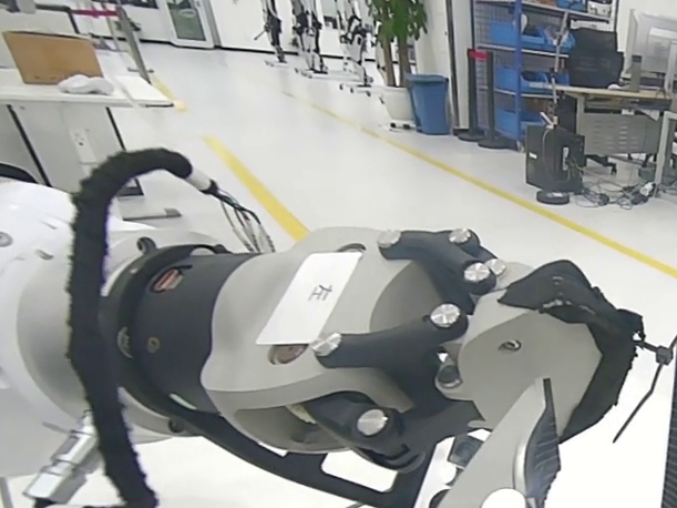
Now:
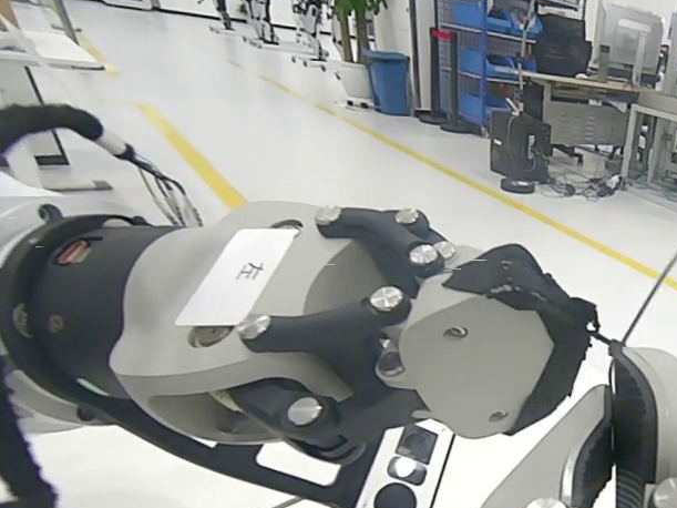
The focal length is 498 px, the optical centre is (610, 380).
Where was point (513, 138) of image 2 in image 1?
[548, 150]
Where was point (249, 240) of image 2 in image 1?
[319, 263]
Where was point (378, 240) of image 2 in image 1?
[434, 259]
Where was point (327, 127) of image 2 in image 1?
[373, 149]
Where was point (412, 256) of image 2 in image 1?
[467, 274]
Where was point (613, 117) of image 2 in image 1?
[645, 125]
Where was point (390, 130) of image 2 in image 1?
[431, 149]
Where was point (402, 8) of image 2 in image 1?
[441, 32]
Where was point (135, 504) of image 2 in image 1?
out of view
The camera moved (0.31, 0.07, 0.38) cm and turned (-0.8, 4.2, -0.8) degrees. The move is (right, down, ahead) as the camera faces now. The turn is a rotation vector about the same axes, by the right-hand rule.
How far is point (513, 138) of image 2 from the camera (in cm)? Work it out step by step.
In image 1: (548, 150)
Lens distortion: small
Corrected for the turn = (548, 150) rotated by (0.8, -4.2, 0.8) degrees = (513, 138)
Parallax in x = 513 - 513 = 0 px, too small to triangulate
Estimated depth ≈ 360.3 cm
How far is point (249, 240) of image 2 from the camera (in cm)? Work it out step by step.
In image 1: (319, 263)
Lens distortion: small
Corrected for the turn = (319, 263) rotated by (0.8, -4.2, 0.8) degrees = (268, 245)
Parallax in x = 268 - 249 = 19 px
Pixels from centre = 268 - 610 = -342 px
Depth = (focal length · move right - pixels from centre · move ahead) / parallax = (498 · 0.31 - (-342) · 0.38) / 19 = (154.38 - (-129.96)) / 19 = 284.34 / 19 = 15.0 cm
